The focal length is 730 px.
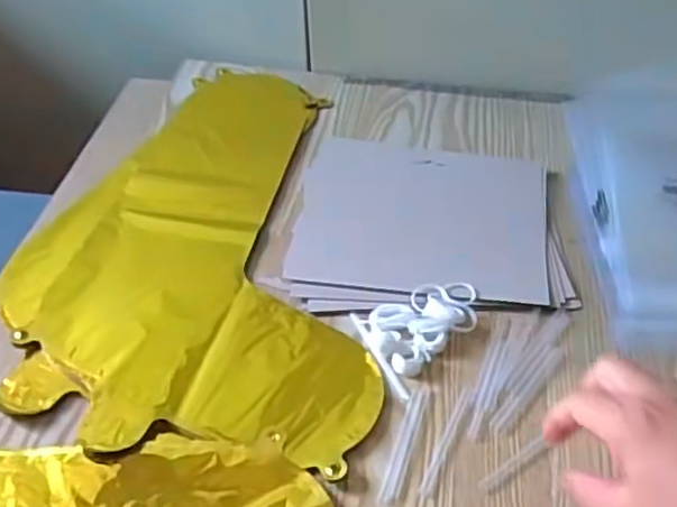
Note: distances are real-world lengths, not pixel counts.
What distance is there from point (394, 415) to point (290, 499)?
85 millimetres

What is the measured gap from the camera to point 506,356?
49.3 cm

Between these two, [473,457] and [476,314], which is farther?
[476,314]

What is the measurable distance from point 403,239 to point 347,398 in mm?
163

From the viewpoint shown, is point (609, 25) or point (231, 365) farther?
point (609, 25)

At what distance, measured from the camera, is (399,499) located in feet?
1.370

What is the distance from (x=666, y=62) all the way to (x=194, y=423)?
0.575m

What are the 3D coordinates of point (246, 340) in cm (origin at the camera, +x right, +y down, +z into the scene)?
(-6.3, 6.0, 50.2)

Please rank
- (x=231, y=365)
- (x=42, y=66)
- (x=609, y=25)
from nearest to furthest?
(x=231, y=365), (x=609, y=25), (x=42, y=66)

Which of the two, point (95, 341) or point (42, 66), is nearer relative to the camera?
point (95, 341)

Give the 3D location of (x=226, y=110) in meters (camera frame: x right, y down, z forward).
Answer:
(-0.107, -0.137, 0.704)

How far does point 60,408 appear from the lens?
0.469m

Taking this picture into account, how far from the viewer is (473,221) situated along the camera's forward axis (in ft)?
1.941

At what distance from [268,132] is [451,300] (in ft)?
0.874

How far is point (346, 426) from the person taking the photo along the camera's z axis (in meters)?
0.449

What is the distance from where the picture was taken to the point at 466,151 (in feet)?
2.201

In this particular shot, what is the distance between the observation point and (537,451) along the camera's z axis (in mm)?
441

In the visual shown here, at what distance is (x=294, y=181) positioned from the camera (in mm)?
634

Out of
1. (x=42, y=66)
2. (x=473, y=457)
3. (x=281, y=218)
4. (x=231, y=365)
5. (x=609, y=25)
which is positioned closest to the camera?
(x=473, y=457)

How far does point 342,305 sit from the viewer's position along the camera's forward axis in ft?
1.736

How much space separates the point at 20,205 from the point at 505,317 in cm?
43.5

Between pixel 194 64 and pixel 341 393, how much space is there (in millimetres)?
447

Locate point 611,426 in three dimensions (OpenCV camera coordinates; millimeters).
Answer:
(129, 82, 342)
